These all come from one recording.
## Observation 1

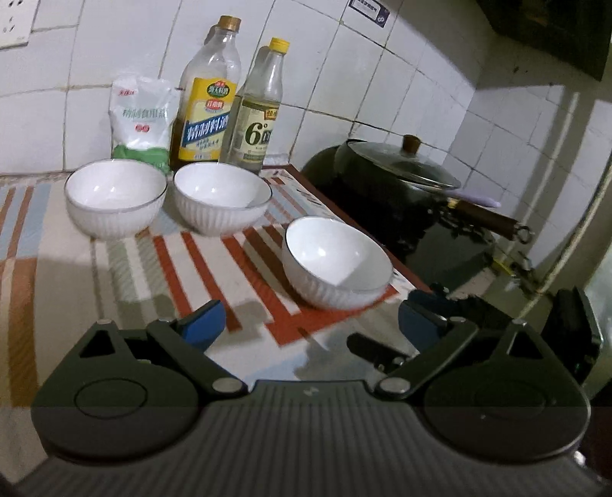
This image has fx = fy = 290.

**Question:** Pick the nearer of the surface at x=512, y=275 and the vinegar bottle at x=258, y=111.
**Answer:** the vinegar bottle at x=258, y=111

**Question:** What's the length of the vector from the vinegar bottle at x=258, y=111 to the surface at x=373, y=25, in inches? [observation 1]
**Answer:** 14.0 in

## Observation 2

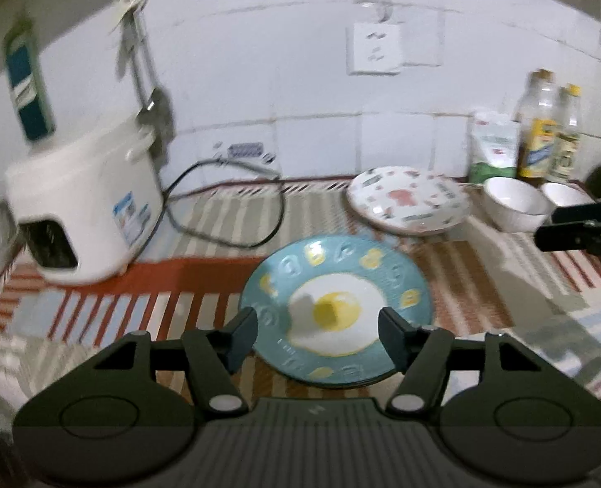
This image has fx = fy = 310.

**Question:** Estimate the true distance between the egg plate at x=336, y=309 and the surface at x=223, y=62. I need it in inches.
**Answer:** 16.8 in

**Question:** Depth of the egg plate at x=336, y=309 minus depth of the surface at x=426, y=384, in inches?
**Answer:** 10.6 in

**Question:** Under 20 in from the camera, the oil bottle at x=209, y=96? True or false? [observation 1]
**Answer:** true

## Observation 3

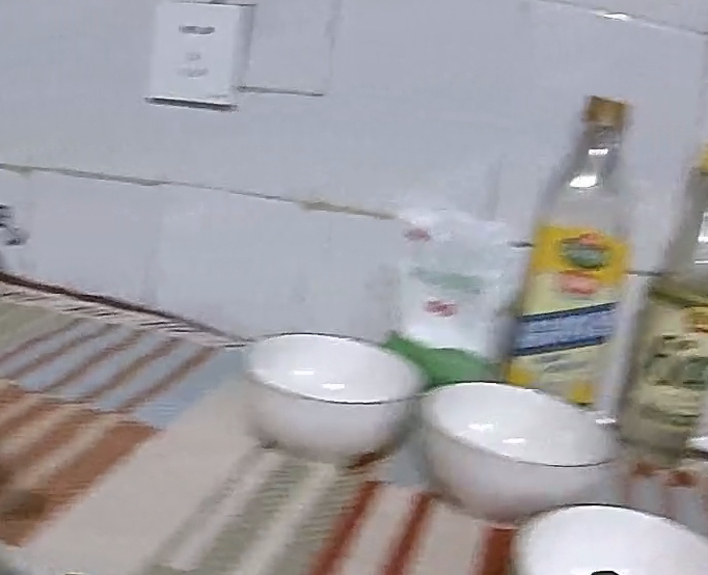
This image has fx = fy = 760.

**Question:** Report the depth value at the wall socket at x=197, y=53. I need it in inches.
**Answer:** 26.2 in

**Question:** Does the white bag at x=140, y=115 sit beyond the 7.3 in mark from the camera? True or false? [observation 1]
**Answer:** true

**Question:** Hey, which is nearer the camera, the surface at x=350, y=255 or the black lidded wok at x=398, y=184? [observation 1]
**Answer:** the surface at x=350, y=255

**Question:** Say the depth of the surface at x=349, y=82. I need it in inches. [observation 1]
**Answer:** 22.4 in

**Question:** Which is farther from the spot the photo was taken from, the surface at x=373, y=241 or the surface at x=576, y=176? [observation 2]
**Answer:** the surface at x=576, y=176

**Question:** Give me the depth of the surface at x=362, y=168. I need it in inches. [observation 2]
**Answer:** 22.8 in

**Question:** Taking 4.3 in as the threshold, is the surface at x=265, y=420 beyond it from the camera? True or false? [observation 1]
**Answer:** false

